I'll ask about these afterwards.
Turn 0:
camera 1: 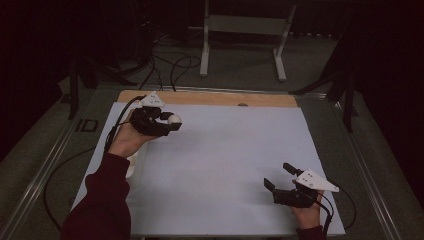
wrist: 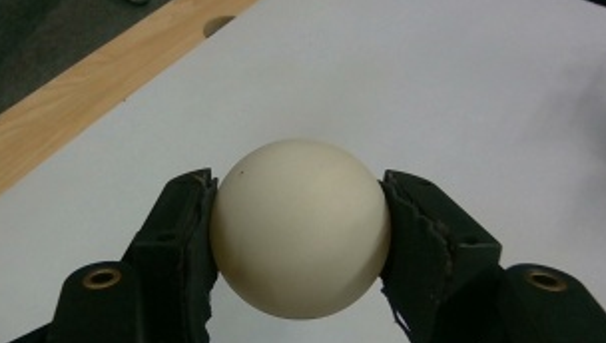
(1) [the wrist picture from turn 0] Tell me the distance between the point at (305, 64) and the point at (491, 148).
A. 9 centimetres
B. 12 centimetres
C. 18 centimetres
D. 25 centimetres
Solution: C
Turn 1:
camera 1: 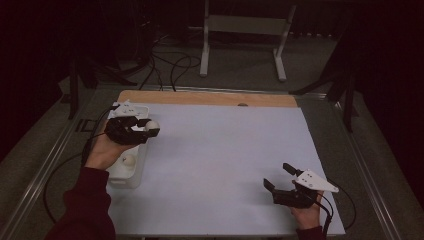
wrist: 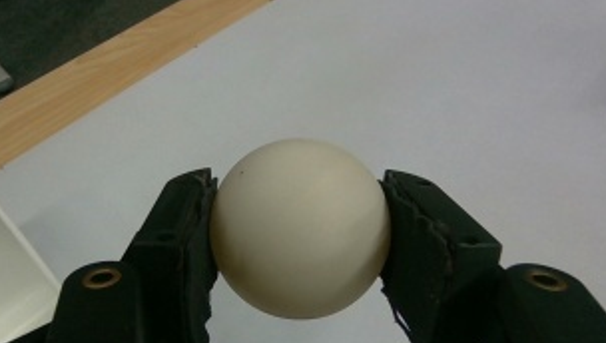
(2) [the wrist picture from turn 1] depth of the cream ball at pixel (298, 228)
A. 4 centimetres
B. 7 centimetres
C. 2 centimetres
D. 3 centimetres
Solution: B
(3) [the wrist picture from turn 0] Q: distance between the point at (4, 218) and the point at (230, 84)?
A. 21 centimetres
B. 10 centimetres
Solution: A
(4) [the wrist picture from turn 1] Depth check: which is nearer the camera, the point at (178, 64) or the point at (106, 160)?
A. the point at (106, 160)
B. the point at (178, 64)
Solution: A
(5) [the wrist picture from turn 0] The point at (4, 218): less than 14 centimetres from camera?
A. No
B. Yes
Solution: A
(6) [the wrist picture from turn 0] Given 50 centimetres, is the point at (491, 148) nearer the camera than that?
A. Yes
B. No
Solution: A
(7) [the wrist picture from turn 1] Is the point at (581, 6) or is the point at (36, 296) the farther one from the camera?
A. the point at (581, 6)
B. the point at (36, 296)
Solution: A
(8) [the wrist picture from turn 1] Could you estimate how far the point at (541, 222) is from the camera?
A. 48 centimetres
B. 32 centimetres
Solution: B
